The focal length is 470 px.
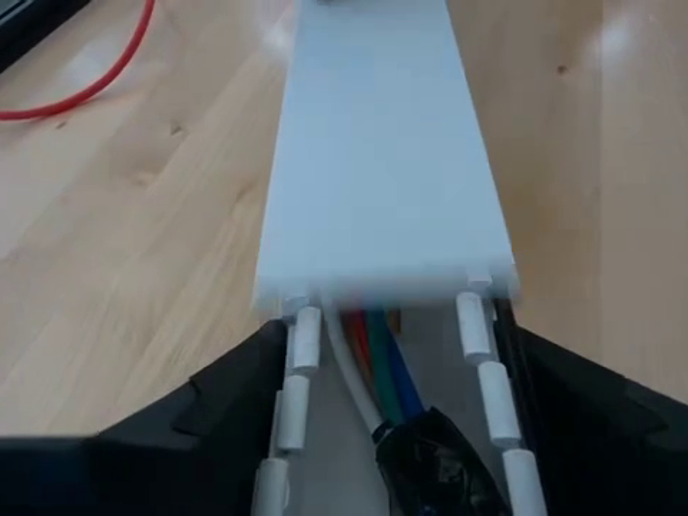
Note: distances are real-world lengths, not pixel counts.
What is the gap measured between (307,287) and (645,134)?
0.145 m

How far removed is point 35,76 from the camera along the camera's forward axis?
0.285m

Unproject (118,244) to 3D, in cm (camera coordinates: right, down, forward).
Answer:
(-8.8, -0.5, 18.2)

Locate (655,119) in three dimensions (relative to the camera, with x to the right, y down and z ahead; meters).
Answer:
(0.117, -0.052, 0.170)

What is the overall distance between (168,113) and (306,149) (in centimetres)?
13.6

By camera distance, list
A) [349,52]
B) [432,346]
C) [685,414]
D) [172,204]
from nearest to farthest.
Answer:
[685,414] → [432,346] → [349,52] → [172,204]

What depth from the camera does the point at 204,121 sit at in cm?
22.3

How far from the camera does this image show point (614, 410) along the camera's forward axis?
0.064m

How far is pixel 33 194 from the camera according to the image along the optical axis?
212mm

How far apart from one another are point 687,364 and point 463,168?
7.7 centimetres

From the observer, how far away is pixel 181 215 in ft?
0.608

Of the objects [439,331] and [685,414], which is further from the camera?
[439,331]

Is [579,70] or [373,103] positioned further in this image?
[579,70]

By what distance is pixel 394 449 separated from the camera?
0.105 meters

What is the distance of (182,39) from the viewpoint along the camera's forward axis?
27.9 centimetres

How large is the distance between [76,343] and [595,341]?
6.37 inches

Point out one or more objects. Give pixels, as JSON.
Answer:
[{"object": "cables", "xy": [377, 364]}]

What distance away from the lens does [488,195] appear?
0.109 metres
